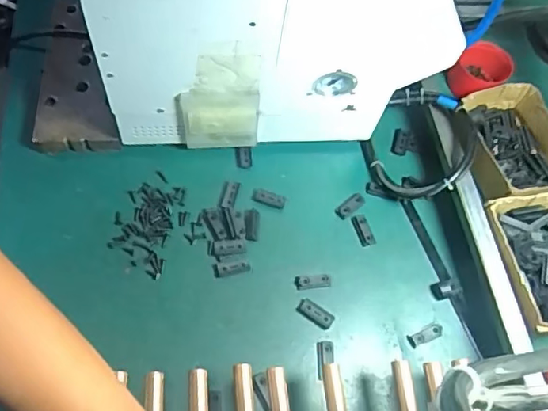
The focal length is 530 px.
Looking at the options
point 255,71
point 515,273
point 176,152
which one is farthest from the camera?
point 176,152

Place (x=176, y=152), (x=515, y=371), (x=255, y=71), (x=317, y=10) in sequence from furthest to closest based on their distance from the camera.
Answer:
(x=176, y=152)
(x=255, y=71)
(x=317, y=10)
(x=515, y=371)

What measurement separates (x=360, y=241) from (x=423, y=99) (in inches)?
7.30

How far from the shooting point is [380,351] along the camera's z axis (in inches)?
22.80

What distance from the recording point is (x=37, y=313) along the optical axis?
1.184 feet

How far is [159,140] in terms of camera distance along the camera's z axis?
2.053 feet

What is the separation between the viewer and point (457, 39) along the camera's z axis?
0.521 metres

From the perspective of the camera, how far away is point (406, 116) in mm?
659

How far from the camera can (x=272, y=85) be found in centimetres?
53.9

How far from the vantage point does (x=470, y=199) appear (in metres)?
0.608

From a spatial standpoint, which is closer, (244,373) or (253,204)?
(244,373)

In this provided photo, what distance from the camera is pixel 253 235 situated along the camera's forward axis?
2.009ft

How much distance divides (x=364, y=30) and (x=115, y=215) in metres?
0.338

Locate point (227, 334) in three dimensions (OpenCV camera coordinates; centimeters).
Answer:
(-4.9, 13.1, 56.6)

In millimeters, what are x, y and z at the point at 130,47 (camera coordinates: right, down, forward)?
(-130, -143, 461)

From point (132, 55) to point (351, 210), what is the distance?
0.307 meters

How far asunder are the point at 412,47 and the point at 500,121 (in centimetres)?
23.3

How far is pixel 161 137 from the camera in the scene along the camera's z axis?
61.9cm

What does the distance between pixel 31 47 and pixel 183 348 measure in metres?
0.448

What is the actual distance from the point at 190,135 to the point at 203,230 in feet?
0.361

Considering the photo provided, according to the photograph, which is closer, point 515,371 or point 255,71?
point 515,371

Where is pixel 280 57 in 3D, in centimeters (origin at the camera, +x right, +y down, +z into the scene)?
(0.6, -14.2, 50.0)

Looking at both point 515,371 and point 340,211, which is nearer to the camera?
point 515,371
